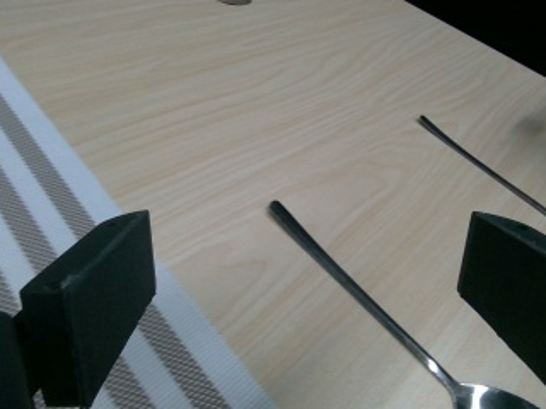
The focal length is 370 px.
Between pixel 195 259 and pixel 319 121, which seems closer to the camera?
pixel 195 259

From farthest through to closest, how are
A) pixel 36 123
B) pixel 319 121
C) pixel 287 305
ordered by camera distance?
pixel 319 121 → pixel 36 123 → pixel 287 305

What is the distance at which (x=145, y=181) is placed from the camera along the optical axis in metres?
0.220

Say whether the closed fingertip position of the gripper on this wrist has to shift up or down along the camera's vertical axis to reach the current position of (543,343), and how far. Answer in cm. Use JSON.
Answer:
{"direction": "down", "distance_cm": 2.0}

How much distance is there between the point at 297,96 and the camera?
0.311 m

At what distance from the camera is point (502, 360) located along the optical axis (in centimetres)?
19.1

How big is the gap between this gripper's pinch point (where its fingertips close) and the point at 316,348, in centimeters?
8.8

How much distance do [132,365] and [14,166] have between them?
13.6 centimetres

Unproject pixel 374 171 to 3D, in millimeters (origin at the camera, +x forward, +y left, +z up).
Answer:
(268, -73, 24)

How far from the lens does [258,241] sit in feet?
0.685

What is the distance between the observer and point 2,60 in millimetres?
266

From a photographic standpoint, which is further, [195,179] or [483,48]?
[483,48]

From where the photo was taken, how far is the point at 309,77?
335mm

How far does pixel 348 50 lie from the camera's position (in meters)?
0.386

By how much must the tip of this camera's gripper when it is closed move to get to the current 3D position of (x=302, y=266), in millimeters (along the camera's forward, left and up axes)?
(90, -6, -27)

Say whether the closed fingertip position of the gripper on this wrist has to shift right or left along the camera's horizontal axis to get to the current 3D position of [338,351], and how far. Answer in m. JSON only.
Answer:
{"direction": "right", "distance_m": 0.021}

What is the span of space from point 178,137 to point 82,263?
0.635 ft

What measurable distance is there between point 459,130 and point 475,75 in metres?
0.125

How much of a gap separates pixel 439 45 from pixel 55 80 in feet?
1.355

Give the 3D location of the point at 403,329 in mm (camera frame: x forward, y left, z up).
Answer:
(190, -67, -65)

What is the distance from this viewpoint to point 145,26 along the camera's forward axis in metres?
0.336

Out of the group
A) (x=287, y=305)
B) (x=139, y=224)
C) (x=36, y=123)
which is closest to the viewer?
(x=139, y=224)

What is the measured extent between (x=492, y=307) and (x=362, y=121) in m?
0.241

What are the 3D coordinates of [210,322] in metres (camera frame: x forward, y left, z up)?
(0.173, 0.029, -0.056)

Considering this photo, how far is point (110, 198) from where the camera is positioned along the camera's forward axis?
0.678 feet

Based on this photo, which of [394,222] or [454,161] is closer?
[394,222]
